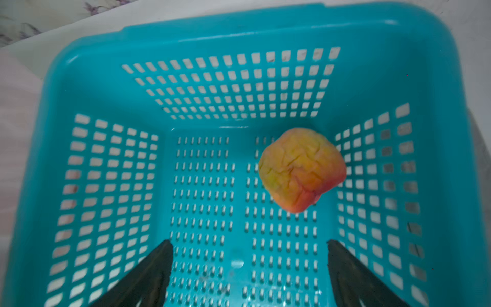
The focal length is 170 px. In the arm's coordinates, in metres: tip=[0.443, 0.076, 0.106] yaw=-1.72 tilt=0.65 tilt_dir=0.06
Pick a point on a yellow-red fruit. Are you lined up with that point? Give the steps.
Yellow-red fruit: pixel (302, 166)
Going straight down, the gripper lands at: (261, 217)
Offset right in the image: about 0.036 m
Offset up in the image: about 0.046 m
Image right, in the arm's axes = (cos(yaw), sin(yaw)) = (cos(-1.72), sin(-1.72)) = (-0.149, -0.989)
Image up, in the arm's axes = (-sin(yaw), cos(yaw)) = (0.989, -0.149)
Move = offset right * image right + offset up * image up = 0.036 * (-0.149, -0.989) + 0.046 * (0.989, -0.149) = (0.040, -0.042) m
Target = tip + move = (0.443, 0.076) + (0.040, -0.042) = (0.483, 0.034) m
Distance to move = sqrt(0.040^2 + (-0.042)^2) = 0.058 m
Lined up (within 0.02 m)? 0.058 >= 0.02, so no
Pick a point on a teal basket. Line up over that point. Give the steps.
Teal basket: pixel (167, 103)
Going straight down, the gripper lands at: (261, 217)
Offset right in the image: about -0.095 m
Offset up in the image: about 0.110 m
Image right, in the arm's axes = (cos(yaw), sin(yaw)) = (cos(-1.72), sin(-1.72)) = (-0.149, -0.989)
Image up, in the arm's axes = (-sin(yaw), cos(yaw)) = (0.989, -0.149)
Move = offset right * image right + offset up * image up = -0.095 * (-0.149, -0.989) + 0.110 * (0.989, -0.149) = (0.123, 0.078) m
Target = tip + move = (0.443, 0.076) + (0.123, 0.078) = (0.566, 0.154) m
Distance to move = sqrt(0.123^2 + 0.078^2) = 0.146 m
Lined up to begin with (within 0.02 m)? 0.146 >= 0.02, so no
